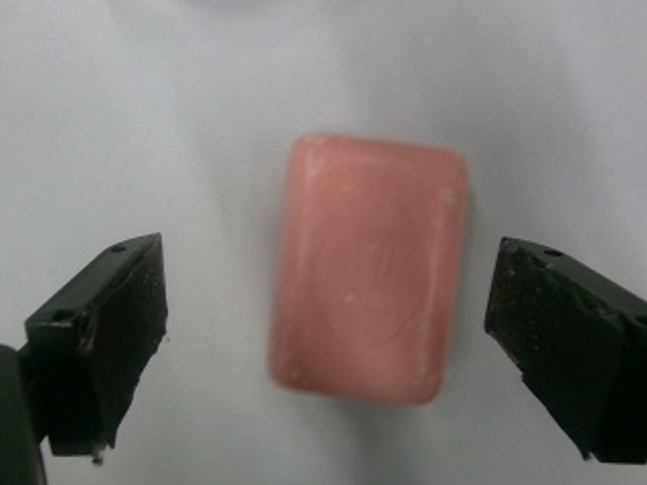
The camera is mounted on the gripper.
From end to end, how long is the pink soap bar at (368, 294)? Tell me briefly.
Estimated 7cm.
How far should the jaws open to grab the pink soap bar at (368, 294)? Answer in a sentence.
I'd say 5cm.
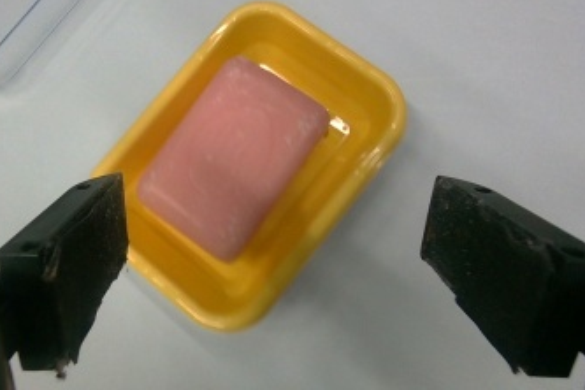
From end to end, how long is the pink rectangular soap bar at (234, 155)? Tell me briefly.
Estimated 7cm.
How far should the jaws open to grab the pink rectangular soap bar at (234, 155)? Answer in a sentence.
I'd say 5cm.
